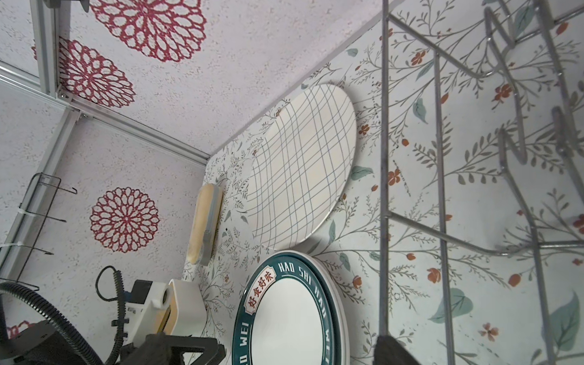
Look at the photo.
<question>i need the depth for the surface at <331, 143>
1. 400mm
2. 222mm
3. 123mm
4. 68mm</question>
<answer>1</answer>
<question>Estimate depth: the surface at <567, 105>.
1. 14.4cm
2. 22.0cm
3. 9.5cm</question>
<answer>2</answer>
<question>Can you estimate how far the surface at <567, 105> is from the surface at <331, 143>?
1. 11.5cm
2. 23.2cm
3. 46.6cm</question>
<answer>2</answer>
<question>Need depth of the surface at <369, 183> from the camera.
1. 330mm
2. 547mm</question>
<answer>1</answer>
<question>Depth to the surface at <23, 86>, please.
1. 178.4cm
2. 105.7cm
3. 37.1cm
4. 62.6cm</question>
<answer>4</answer>
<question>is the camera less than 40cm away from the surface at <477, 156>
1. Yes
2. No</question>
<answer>1</answer>
